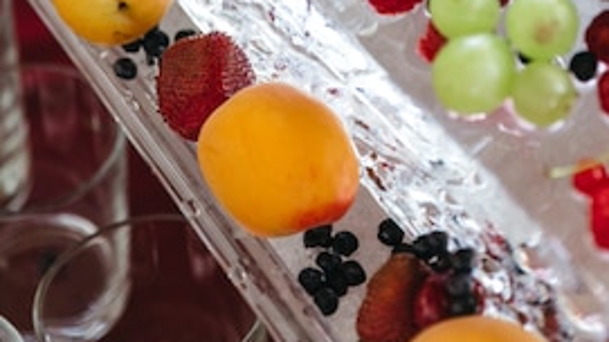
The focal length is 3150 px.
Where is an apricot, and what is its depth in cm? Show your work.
Position in the image: (277, 160)
Opposite edges: (210, 115), (349, 205)
Size in pixels = sqrt((349 - 210)^2 + (205 - 115)^2) = 166 px
Actual size ≈ 5.2 cm
Distance from the camera = focal length * actual size / size in pixels = 3150 * 5.2 / 166 = 98.7 cm
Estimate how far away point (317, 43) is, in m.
1.011
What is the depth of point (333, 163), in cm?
98.0
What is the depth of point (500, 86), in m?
0.944
